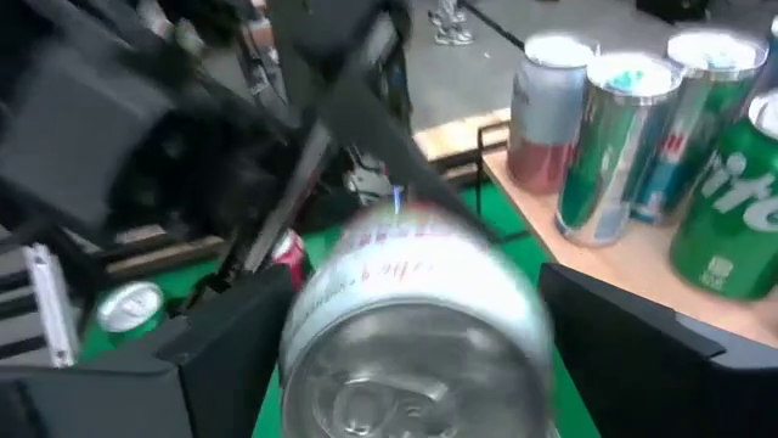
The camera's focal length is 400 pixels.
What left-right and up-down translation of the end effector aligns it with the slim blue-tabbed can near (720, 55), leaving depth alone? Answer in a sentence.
Lining up the fingers on the slim blue-tabbed can near (720, 55) means moving them 19.7 centimeters right and 6.3 centimeters up.
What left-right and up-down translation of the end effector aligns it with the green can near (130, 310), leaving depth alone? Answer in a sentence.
Lining up the fingers on the green can near (130, 310) means moving them 24.8 centimeters left and 15.5 centimeters down.
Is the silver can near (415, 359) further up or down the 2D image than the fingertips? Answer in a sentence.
The silver can near (415, 359) is further down in the 2D image.
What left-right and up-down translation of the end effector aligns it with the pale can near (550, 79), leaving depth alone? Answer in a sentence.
Lining up the fingers on the pale can near (550, 79) means moving them 11.0 centimeters right and 4.7 centimeters up.
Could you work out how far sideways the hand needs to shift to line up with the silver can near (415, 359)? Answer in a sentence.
Laterally, the silver can near (415, 359) lies away from the gripper tips by 0.5 centimeters left.
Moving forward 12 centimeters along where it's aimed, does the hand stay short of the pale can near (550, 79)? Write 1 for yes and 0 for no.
1
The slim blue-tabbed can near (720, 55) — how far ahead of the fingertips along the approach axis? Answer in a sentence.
The forward distance from the fingertips along the approach axis to the slim blue-tabbed can near (720, 55) is 16.9 centimeters.
